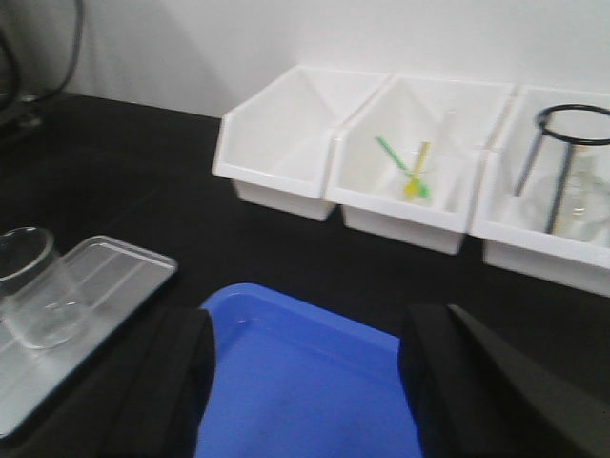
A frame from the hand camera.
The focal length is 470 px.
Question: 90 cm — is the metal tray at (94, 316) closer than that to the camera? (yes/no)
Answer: yes

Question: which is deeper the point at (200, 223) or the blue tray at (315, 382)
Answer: The point at (200, 223), by depth.

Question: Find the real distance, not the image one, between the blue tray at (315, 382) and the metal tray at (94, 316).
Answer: That's roughly 25.3 cm.

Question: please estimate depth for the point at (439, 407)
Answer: About 8.4 cm.

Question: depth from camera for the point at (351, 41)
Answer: It's 66.7 cm away.

